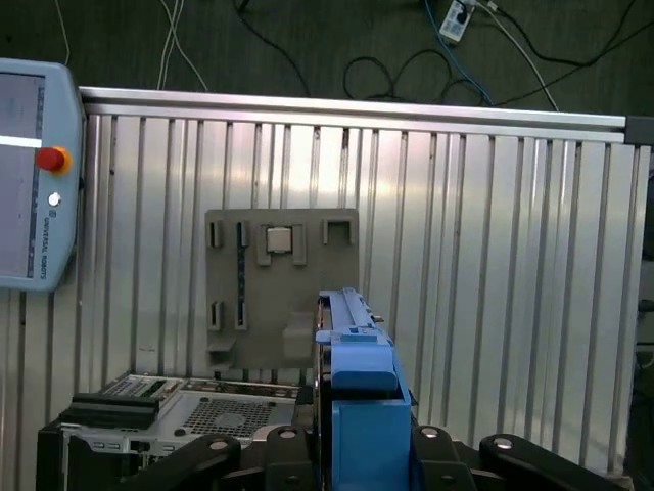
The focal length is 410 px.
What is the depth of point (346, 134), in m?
0.557
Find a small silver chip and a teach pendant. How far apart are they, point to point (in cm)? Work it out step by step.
Small silver chip: pixel (279, 239), depth ≈ 54.1 cm
Teach pendant: pixel (32, 173), depth ≈ 52.3 cm
Difference across the image ≈ 33.3 cm
Depth difference = 54.1 − 52.3 = 1.8 cm
Distance = √(difference across the image² + depth difference²) = √(33.3² + 1.8²) = 33.3 cm
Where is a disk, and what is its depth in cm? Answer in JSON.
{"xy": [356, 352], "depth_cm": 11.5}
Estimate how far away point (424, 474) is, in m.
0.091
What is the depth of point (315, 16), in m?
1.394
